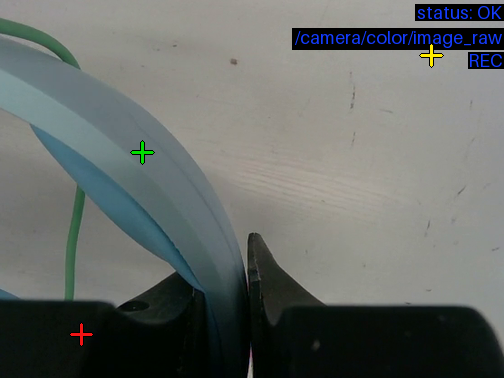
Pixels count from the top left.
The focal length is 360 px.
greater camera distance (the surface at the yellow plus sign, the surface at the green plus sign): surface at the yellow plus sign
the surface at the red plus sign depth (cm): 3
